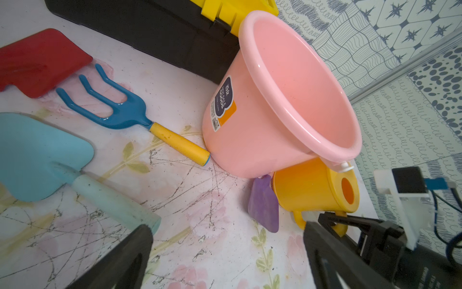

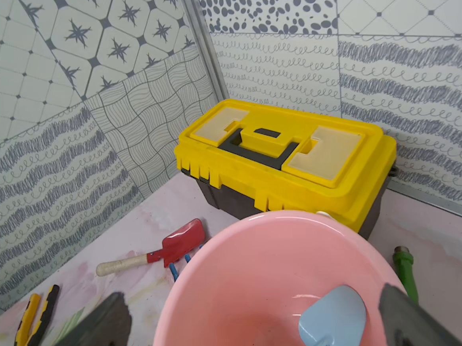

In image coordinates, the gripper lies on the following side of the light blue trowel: left.
